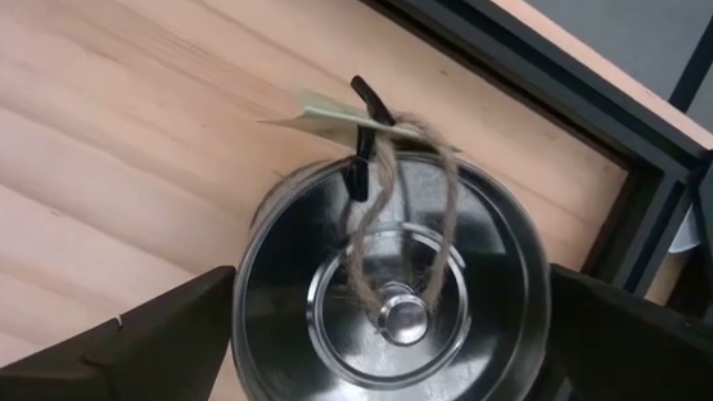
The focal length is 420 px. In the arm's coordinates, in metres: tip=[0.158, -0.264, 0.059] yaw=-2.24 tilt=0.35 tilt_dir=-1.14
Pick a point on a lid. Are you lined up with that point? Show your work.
Lid: pixel (409, 370)
Going straight down, the gripper lands at: (389, 281)
Gap right in the picture ≈ 0.002 m
Gap up in the picture ≈ -0.019 m
Picture right, in the arm's axes = (cos(yaw), sin(yaw)) = (cos(-2.24), sin(-2.24)) = (-0.620, -0.784)
Picture up, in the arm's axes = (-sin(yaw), cos(yaw)) = (0.784, -0.620)
Move = gap right × picture right + gap up × picture up = 0.002 × (-0.620, -0.784) + (-0.019) × (0.784, -0.620) = (-0.016, 0.010) m
Target = tip + move = (0.158, -0.264) + (-0.016, 0.010) = (0.142, -0.254) m
Distance to move = √((-0.016)² + 0.010²) = 0.019 m
Lined up (within 0.02 m)? 0.019 < 0.02, so yes
